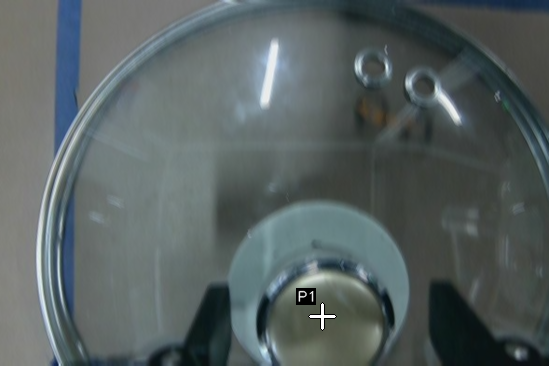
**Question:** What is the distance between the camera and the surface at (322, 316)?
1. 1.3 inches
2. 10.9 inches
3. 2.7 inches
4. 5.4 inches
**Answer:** 4. 5.4 inches

